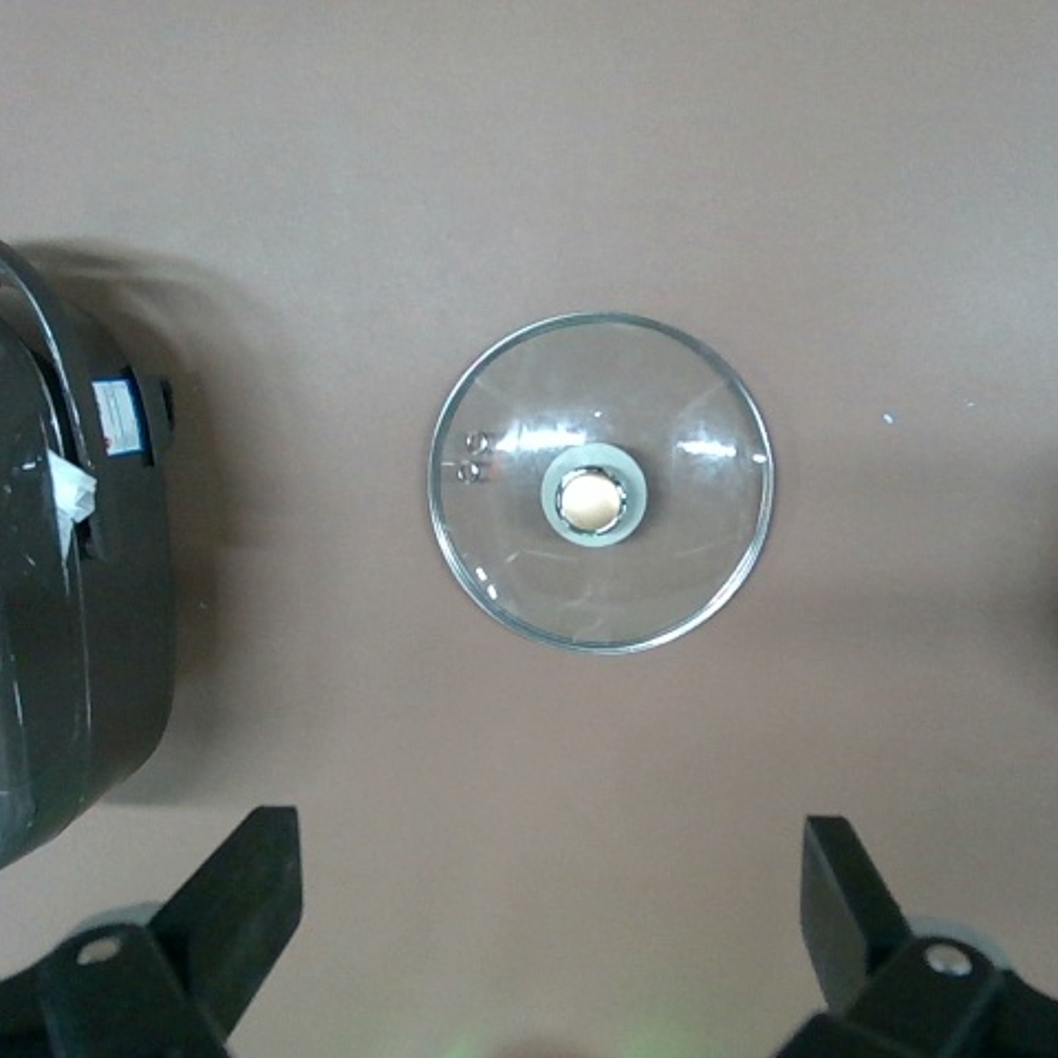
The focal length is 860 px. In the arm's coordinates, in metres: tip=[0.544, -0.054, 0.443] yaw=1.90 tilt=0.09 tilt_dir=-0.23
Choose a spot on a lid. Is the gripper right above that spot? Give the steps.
Lid: at (602, 468)
Where the gripper would land: (620, 533)
Offset right in the picture ≈ -0.009 m
Offset up in the picture ≈ 0.043 m
Picture right, in the arm's axes = (cos(yaw), sin(yaw)) = (cos(1.90), sin(1.90)) = (-0.323, 0.946)
Picture up, in the arm's axes = (-sin(yaw), cos(yaw)) = (-0.946, -0.323)
Move = offset right · picture right + offset up · picture up = -0.009 · (-0.323, 0.946) + 0.043 · (-0.946, -0.323) = (-0.038, -0.022) m
Goal = tip + move = (0.544, -0.054) + (-0.038, -0.022) = (0.506, -0.076) m
Distance to move = √((-0.038)² + (-0.022)²) = 0.044 m
Lined up (within 0.02 m)? 0.044 ≥ 0.02, so no
